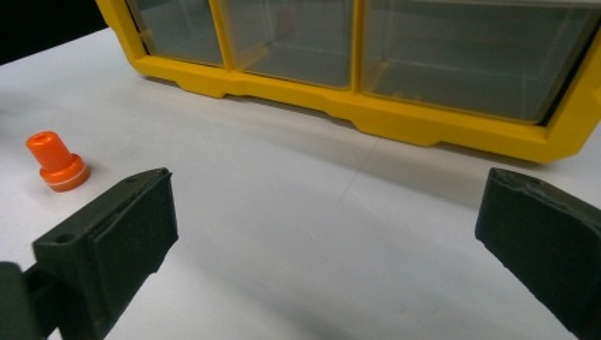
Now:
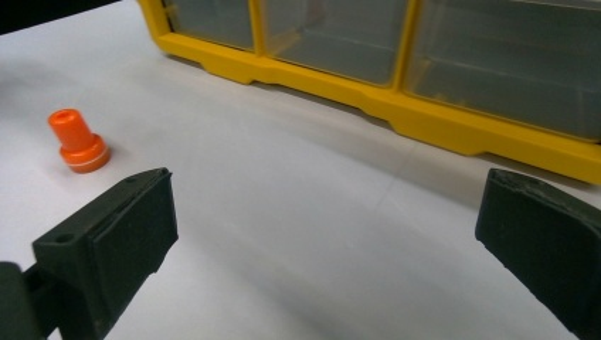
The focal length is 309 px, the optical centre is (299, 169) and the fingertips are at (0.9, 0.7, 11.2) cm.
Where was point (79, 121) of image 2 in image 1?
[56, 142]
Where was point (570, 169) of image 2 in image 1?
[518, 151]
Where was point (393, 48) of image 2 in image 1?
[348, 53]
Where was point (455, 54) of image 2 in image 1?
[411, 55]
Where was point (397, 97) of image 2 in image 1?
[357, 97]
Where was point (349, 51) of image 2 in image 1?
[310, 59]
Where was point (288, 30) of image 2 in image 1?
[256, 44]
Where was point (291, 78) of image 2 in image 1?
[259, 89]
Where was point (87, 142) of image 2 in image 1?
[65, 161]
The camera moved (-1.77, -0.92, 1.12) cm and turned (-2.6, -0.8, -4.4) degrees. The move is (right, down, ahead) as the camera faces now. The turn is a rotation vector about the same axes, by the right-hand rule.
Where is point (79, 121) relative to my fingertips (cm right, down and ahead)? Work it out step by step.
In image 1: (56, 142)
Lens distortion: small, but the parallax is too slight for a reliable depth
Estimated depth ≈ 18.8 cm
Right of the camera ≈ -13.6 cm
Down from the camera ≈ -3.0 cm
From the fingertips = (right, down, depth) − fingertips = (-13.6, -3.0, 18.8) − (0.9, 0.7, 11.2) = (-14.5, -3.7, 7.6) cm
Is that point where the fingertips would close? no
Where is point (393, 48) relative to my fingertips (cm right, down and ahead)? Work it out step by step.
In image 1: (348, 53)
Lens distortion: small
With the camera's turn undone = (348, 53) rotated by (2.6, 0.8, 4.4) degrees = (363, 41)
Shift in x = 363 − 393 = -30 px
Pixels from centre = 363 − 299 = 64 px
Depth = (focal length × move right − pixels from centre × move ahead) ÷ shift = (309 × (-1.77) − 64 × 1.12) ÷ (-30) = (-546.93 − 71.68) ÷ (-30) = -618.61 ÷ (-30) = 20.6 cm
Right of the camera = (x − centre x) × depth ÷ focal length = (393 − 299) × 20.6 ÷ 309 = 6.3 cm
Down from the camera = (y − centre y) × depth ÷ focal length = (48 − 169) × 20.6 ÷ 309 = -8.1 cm
From the fingertips = (right, down, depth) − fingertips = (6.3, -8.1, 20.6) − (0.9, 0.7, 11.2) = (5.4, -8.8, 9.4) cm
Is that point where the fingertips would close? no
